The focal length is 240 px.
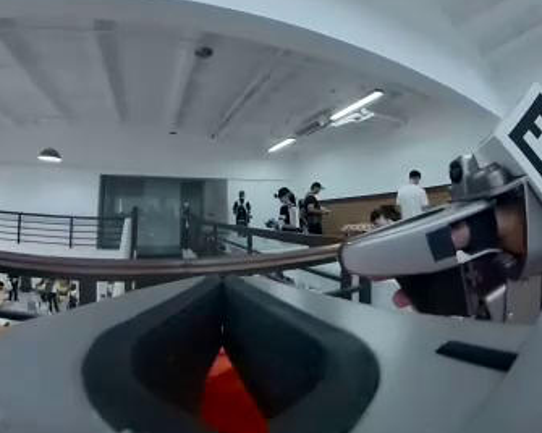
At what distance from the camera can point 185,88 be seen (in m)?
3.978

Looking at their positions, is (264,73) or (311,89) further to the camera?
(311,89)

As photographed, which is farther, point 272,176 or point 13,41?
point 272,176

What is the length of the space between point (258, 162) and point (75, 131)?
4.726 m

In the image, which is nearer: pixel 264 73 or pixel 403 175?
pixel 264 73

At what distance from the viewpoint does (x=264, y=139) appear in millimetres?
6443

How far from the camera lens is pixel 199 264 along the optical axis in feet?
3.101

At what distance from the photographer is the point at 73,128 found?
4251 mm

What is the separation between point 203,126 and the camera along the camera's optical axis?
564.1 cm

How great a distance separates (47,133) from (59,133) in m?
0.301

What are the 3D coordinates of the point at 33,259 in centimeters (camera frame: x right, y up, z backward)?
(-83.8, -21.3, -64.9)

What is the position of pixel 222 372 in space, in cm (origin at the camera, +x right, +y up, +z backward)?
(-5.7, -21.7, -31.9)

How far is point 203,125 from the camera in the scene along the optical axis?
5.616 metres

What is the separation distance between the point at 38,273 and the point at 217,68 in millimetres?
4091

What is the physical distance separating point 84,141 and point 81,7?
201.27 inches

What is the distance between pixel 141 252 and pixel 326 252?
5535 millimetres

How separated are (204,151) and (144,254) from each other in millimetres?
3006

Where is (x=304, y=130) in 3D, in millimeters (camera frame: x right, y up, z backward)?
(812, 1907, -5304)

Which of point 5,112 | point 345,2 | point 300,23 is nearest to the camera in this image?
point 300,23

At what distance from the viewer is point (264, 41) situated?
1198 millimetres

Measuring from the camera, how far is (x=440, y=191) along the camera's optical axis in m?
4.480

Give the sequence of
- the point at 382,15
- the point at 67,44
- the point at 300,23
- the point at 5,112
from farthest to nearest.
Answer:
the point at 5,112 > the point at 67,44 > the point at 382,15 > the point at 300,23

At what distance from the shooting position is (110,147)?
15.434ft
